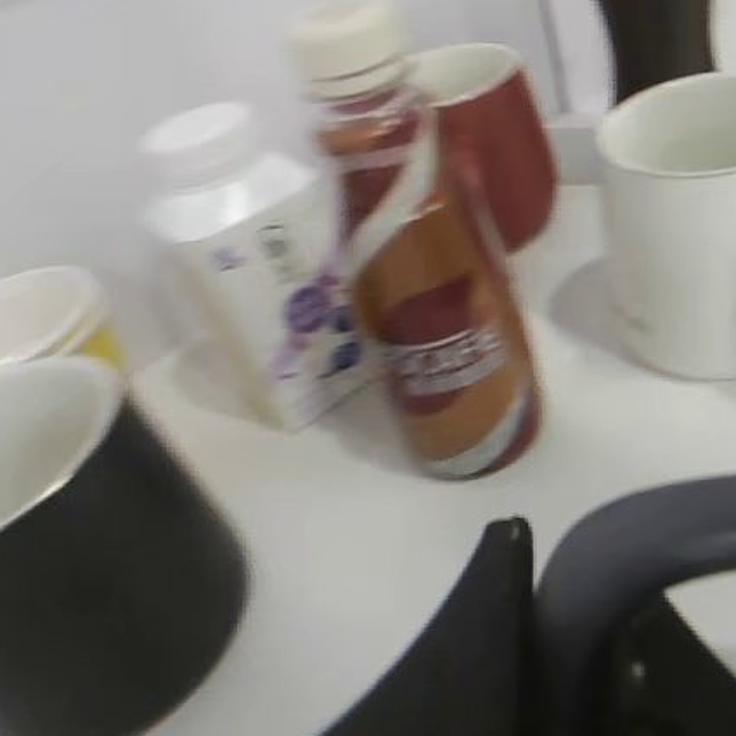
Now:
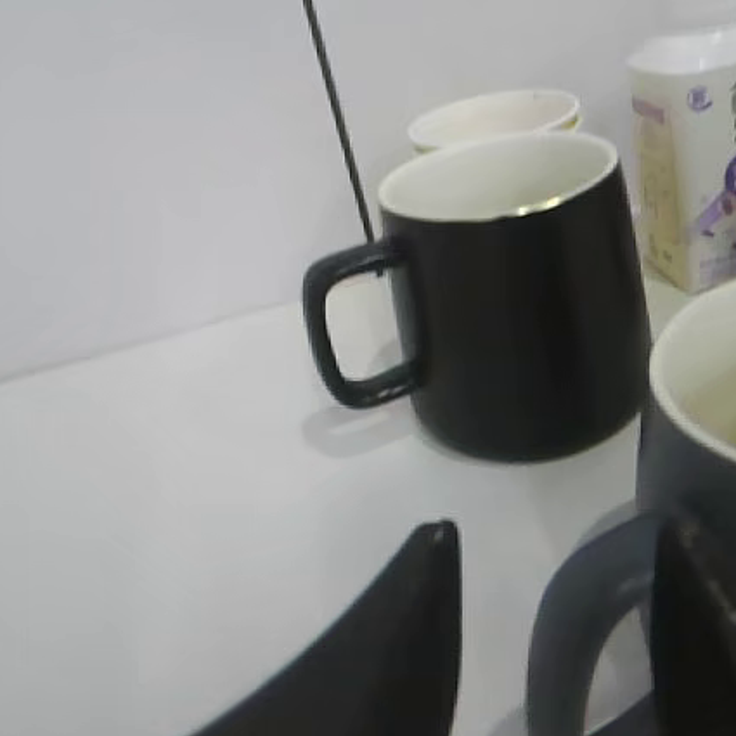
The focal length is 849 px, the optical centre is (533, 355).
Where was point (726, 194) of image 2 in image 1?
[292, 335]
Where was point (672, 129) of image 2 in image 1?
[209, 288]
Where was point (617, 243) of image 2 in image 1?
[148, 491]
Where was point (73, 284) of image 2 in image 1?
out of view
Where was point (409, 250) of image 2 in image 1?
out of view
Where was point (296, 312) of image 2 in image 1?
out of view
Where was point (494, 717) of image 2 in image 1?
out of view
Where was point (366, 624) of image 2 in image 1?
on the gripper
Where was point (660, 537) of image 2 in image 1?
on the gripper
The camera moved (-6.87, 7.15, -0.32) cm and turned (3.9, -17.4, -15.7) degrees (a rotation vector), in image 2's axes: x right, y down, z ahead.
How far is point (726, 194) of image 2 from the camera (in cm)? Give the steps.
Match in image 1: (292, 335)
Lens distortion: small
Without the rotation = (292, 335) rotated by (-3.9, 17.4, 15.7) degrees = (559, 365)
Shift in y = 365 - 194 = 171 px
Pixels from centre = 365 - 355 = 10 px
Depth = (focal length * move down - pixels from centre * move ahead) / shift = (849 * 7.15 - 10 * (-0.32)) / 171 = (6070.35 - (-3.2)) / 171 = 6073.55 / 171 = 35.5 cm
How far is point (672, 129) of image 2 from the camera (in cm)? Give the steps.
Match in image 1: (209, 288)
Lens distortion: small
Without the rotation = (209, 288) rotated by (-3.9, 17.4, 15.7) degrees = (499, 302)
Shift in x = 499 - 672 = -173 px
Pixels from centre = 499 - 533 = -34 px
Depth = (focal length * move right - pixels from centre * move ahead) / shift = (849 * (-6.87) - (-34) * (-0.32)) / (-173) = (-5832.63 - 10.88) / (-173) = -5843.51 / (-173) = 33.8 cm
